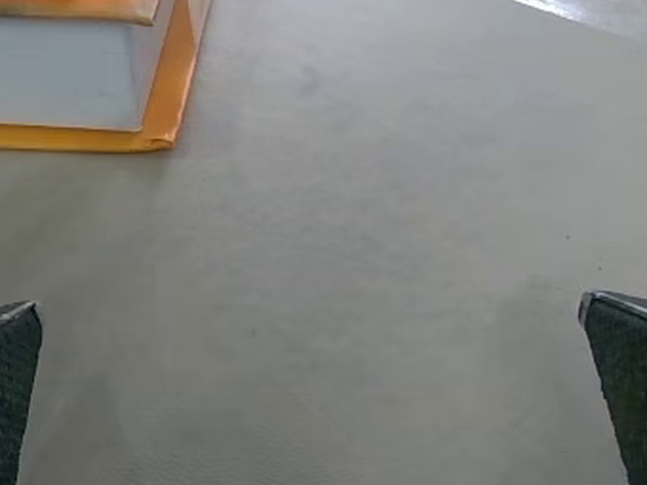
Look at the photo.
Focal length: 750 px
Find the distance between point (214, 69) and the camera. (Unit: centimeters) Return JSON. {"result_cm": 16.2}
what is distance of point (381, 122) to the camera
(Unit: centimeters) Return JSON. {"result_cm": 15.5}
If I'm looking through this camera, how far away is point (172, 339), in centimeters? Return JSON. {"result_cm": 11.5}
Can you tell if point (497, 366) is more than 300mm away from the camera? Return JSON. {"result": false}
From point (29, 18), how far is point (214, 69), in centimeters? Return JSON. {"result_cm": 4.6}
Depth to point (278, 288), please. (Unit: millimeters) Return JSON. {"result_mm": 124}
